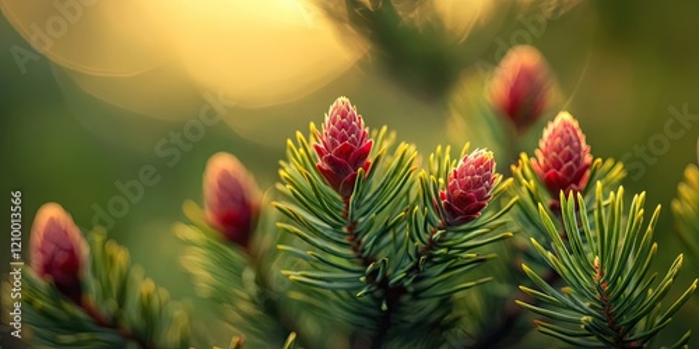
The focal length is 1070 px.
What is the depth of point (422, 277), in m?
0.277
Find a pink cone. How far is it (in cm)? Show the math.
Position in the image: (343, 147)
Edges: (341, 196), (344, 97)
Size in the image = √((344 − 341)² + (196 − 97)²) = 99 px
True size ≈ 2.5 cm
Distance = focal length × true size ÷ size in the image = 1070 × 2.5 ÷ 99 = 27.0 cm
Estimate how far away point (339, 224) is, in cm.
27.2
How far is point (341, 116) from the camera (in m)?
0.267
